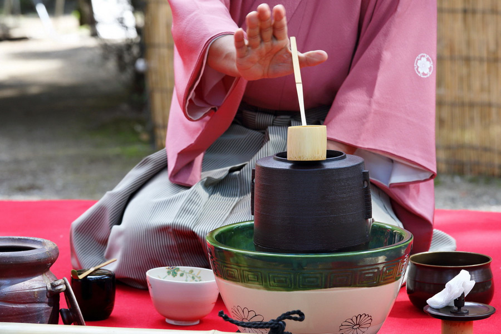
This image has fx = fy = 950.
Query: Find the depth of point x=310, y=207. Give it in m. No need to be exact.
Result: 1.4 m
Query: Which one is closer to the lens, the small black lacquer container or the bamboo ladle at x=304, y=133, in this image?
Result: the bamboo ladle
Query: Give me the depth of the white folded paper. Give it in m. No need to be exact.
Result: 1.4 m
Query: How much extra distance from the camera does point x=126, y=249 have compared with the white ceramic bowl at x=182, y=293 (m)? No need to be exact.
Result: 0.3 m
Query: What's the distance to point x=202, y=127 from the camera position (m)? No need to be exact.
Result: 2.1 m
